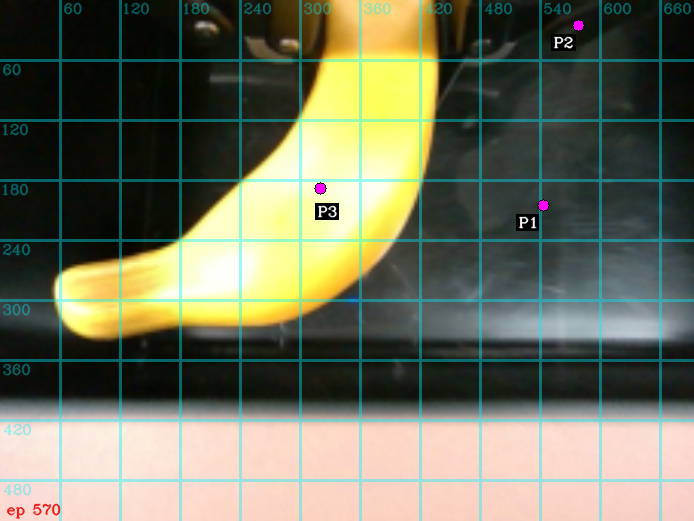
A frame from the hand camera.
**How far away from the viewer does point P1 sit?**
9 in

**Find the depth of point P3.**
4 in

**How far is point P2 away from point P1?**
5 in

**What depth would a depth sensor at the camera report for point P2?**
4 in

